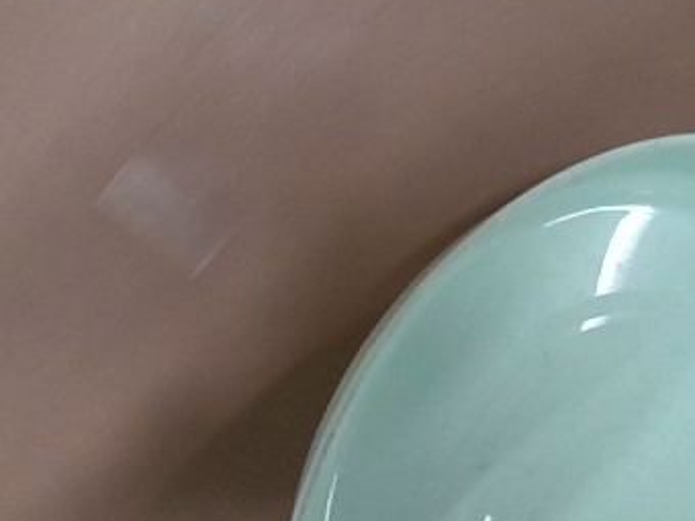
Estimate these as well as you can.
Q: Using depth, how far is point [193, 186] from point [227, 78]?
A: approximately 0.025 meters
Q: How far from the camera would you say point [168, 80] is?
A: approximately 0.176 meters
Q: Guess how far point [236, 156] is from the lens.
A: approximately 0.181 meters
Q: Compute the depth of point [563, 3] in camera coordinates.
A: approximately 0.183 meters
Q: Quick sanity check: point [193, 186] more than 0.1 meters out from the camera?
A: yes
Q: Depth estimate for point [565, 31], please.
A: approximately 0.184 meters
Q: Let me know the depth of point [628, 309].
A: approximately 0.177 meters
